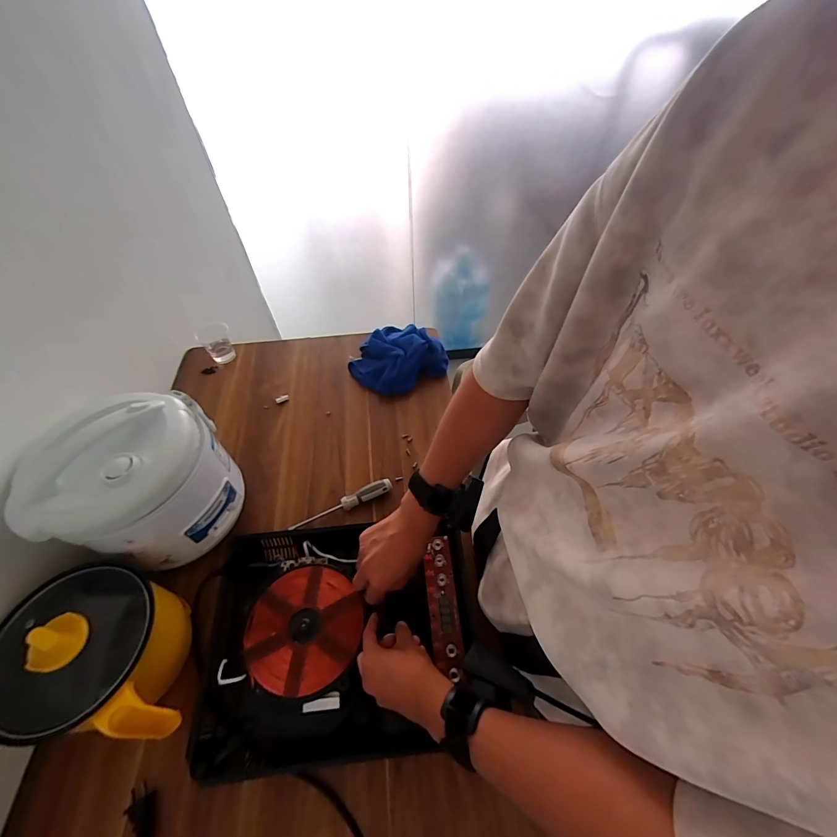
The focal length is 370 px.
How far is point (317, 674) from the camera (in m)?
0.484
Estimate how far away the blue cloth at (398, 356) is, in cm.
83.4
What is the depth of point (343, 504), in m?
0.625
